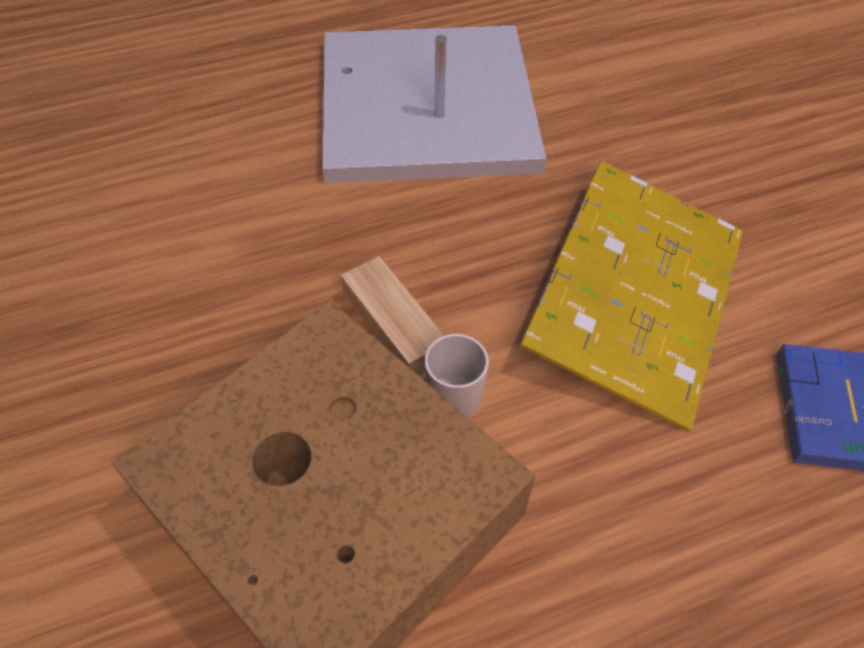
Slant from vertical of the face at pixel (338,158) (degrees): 90
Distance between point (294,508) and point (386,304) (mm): 146
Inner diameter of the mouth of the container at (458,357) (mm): 31
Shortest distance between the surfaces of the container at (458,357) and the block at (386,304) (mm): 7
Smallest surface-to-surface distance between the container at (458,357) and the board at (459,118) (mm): 163
